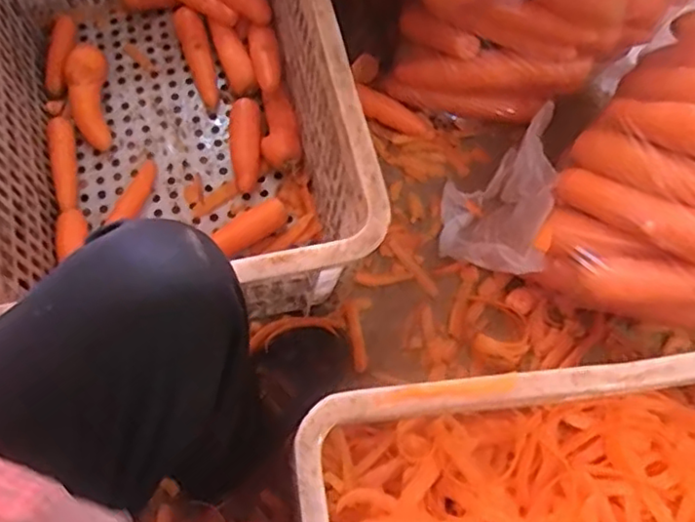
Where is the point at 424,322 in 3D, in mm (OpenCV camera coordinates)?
(87, 71, 778)

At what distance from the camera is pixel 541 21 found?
649mm

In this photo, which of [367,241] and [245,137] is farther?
[245,137]

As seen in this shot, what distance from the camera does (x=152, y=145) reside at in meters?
0.776

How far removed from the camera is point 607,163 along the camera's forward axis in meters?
0.690

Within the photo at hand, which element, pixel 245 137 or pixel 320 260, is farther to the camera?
pixel 245 137

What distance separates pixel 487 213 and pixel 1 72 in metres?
0.582

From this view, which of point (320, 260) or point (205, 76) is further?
point (205, 76)

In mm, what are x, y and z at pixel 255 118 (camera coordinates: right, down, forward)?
(-113, -175, 761)

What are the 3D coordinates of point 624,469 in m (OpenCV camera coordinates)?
(0.249, 0.189, 0.642)

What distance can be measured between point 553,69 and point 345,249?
1.177 ft

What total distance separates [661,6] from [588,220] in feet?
0.706

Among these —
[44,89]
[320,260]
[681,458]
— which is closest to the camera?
[320,260]

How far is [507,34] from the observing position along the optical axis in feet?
2.196

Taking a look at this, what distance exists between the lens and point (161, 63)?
0.798m

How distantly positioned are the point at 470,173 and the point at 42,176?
0.526 metres

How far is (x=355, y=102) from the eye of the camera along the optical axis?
0.535m

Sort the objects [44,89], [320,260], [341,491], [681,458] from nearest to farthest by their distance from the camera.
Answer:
[320,260] → [341,491] → [681,458] → [44,89]

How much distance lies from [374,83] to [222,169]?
0.764ft

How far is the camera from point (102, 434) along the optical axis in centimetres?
34.0

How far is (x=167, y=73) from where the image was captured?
2.598 ft

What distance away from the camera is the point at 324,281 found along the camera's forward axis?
24.86 inches

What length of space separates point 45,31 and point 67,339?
0.628 meters
